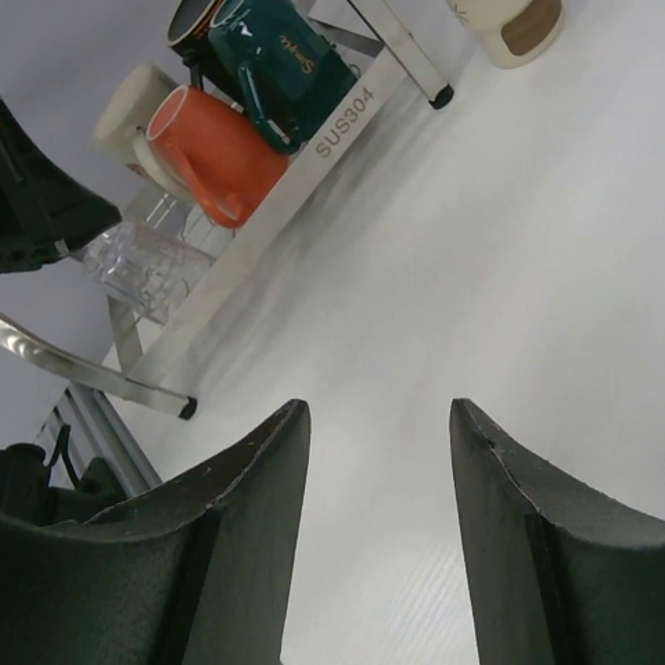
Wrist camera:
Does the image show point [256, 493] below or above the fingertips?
In the image, point [256, 493] is below the fingertips.
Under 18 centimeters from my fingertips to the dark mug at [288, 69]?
no
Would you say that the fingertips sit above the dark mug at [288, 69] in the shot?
No.
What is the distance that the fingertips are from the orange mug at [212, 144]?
My estimate: 15 inches.
